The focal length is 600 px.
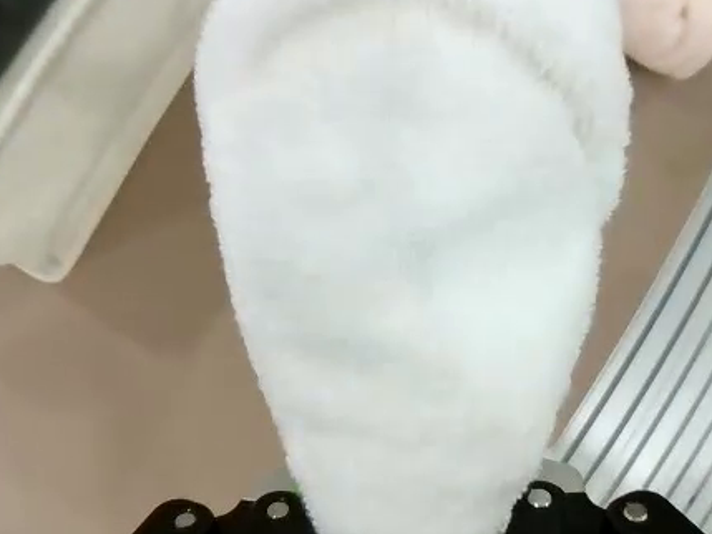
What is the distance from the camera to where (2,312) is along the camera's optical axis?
35.8 centimetres

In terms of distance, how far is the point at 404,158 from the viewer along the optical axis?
0.233 ft

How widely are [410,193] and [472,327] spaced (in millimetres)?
21

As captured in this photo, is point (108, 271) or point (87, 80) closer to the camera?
point (87, 80)

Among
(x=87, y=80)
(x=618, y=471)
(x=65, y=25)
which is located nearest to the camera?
(x=65, y=25)

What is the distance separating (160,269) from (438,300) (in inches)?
12.21

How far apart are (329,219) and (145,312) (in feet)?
1.026

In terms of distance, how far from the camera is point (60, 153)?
0.893 feet

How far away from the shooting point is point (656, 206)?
0.364 meters

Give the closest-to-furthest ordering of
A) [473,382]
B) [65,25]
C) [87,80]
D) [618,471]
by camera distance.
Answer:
[473,382] < [65,25] < [87,80] < [618,471]

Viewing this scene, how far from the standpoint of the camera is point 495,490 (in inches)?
3.70

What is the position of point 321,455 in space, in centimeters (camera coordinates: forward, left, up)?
(9.4, 0.6, -3.0)

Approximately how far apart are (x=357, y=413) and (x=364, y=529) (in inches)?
1.02

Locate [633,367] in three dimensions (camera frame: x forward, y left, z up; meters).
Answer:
(0.506, -0.252, -0.093)

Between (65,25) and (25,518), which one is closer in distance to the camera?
(65,25)

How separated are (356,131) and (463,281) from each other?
2.4 centimetres

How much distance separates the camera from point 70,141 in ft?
0.901

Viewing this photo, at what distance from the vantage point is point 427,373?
0.083 meters

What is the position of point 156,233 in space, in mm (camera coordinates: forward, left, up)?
(360, 124, 21)

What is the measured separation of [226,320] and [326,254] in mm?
294

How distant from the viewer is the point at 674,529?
0.089 meters

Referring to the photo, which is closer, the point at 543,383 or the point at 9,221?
the point at 543,383

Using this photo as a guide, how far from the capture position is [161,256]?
0.360 metres
